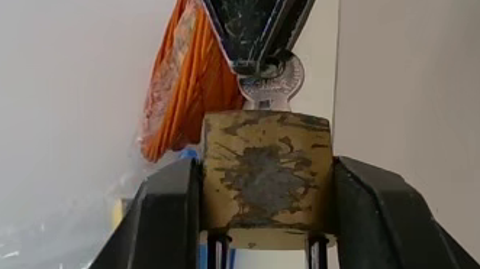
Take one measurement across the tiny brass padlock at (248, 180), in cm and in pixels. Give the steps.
Actual size ≈ 2.1 cm
Endpoints: (205, 180), (328, 180)
Apparent size = 328 - 205 = 123 px
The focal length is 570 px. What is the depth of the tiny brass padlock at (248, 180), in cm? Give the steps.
Depth = focal length * actual size / apparent size = 570 * 2.1 / 123 = 9.7 cm
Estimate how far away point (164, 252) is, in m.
0.069
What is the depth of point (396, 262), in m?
0.067
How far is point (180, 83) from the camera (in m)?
0.514
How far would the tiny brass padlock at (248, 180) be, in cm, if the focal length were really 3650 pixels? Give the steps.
Depth = focal length * actual size / apparent size = 3650 * 2.1 / 123 = 62.3 cm
